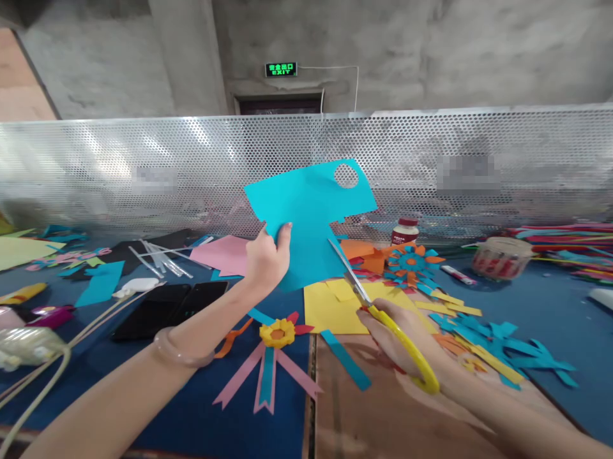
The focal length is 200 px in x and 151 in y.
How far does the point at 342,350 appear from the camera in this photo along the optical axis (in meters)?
0.295

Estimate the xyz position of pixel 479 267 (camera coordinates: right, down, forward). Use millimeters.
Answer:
(410, 121, 498)

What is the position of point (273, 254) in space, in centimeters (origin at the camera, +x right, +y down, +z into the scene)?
(-4.3, 4.3, 25.8)

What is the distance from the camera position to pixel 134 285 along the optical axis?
402 mm

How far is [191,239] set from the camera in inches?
28.76

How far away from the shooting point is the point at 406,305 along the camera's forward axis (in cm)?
39.4

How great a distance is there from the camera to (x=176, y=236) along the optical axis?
708 mm

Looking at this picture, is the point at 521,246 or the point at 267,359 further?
the point at 521,246

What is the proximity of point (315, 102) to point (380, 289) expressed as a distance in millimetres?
2652

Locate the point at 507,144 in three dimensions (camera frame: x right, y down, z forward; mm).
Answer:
(521, -295, 551)

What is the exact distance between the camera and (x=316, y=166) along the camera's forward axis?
0.285m

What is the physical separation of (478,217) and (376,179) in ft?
1.648

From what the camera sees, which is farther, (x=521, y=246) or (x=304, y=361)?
(x=521, y=246)

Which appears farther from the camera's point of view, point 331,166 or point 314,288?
point 314,288

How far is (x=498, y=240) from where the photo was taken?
19.40 inches

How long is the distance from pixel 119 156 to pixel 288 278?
1.261 metres

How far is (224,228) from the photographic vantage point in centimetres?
78.1

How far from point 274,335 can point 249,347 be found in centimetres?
4.3

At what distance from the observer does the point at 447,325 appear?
1.134ft

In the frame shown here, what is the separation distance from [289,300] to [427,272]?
0.326m

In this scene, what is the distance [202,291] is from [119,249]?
17.53 inches
